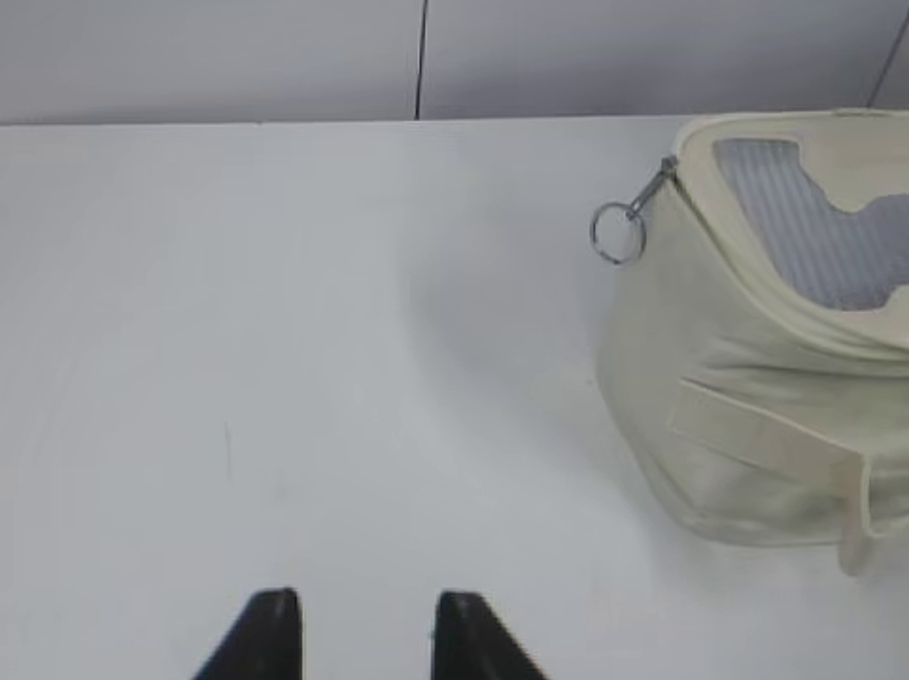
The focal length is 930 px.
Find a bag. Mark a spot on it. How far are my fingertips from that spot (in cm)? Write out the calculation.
Where the fingertips would meet: at (365, 679), depth: about 12.0 cm
Bag: at (773, 365), depth: about 36.7 cm
Ahead = object depth - fingertip depth = 36.7 - 12.0 = 24.7 cm
Right of the fingertips: about 16.6 cm
Down from the fingertips: about -5.1 cm
Total distance = sqrt(ahead^2 + right^2 + down^2) = sqrt(24.7^2 + 16.6^2 + (-5.1)^2) = 30.2 cm
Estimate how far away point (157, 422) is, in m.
0.48
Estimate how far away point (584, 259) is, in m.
0.58
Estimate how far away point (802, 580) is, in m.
0.42
